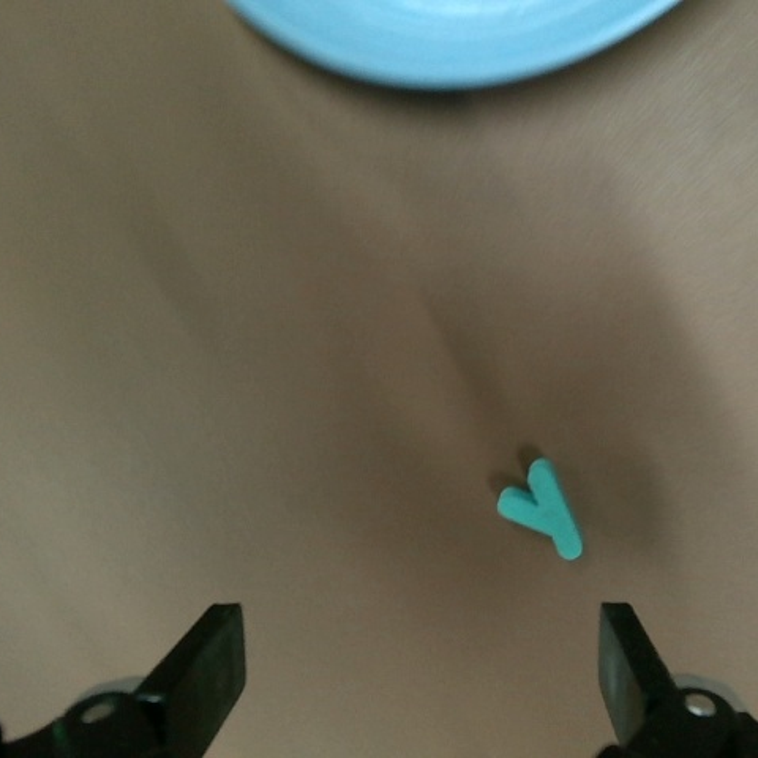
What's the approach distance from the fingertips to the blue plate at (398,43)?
1.5 centimetres.

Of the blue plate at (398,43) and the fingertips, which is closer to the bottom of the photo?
The fingertips.

